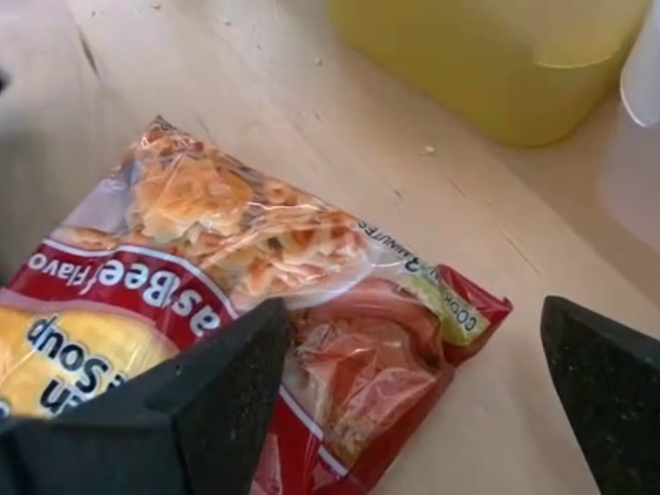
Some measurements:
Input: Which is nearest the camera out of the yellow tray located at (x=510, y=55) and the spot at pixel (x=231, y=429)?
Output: spot at pixel (x=231, y=429)
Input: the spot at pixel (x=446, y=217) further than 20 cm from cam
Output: No.
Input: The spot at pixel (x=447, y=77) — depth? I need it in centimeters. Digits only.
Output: 13.4
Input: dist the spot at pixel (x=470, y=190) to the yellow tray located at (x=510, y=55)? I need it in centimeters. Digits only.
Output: 4.0
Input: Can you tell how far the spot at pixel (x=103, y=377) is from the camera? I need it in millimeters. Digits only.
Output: 104
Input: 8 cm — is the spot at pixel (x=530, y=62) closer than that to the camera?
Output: No.
